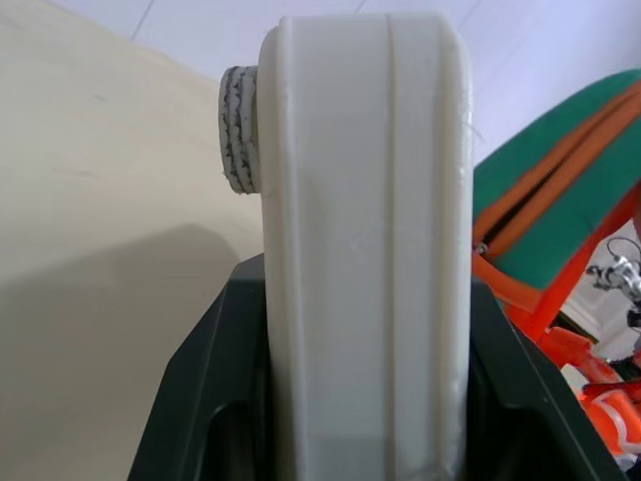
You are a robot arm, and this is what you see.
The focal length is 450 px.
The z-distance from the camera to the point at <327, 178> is 6.2 cm.
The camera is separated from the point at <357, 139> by 6.2 cm.
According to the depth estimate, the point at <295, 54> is 6.2 cm from the camera.
